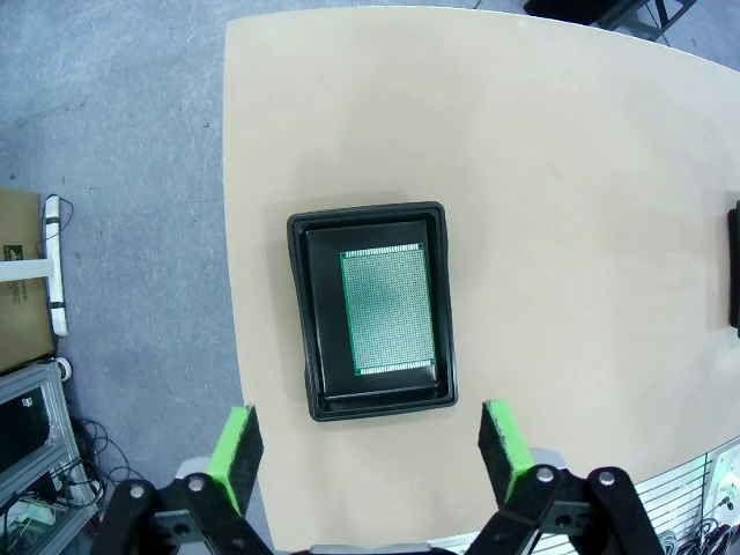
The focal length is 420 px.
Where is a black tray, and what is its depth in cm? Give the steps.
Location: (353, 378)
Endpoints: (364, 207), (386, 413)
Span in pixels = √((386 − 364)² + (413 − 207)²) = 207 px
Physical span ≈ 18.9 cm
Depth = focal length × physical span ÷ span in pixels = 420 × 18.9 ÷ 207 = 38.3 cm
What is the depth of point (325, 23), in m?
0.371
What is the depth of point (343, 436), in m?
0.404
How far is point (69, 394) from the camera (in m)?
1.238
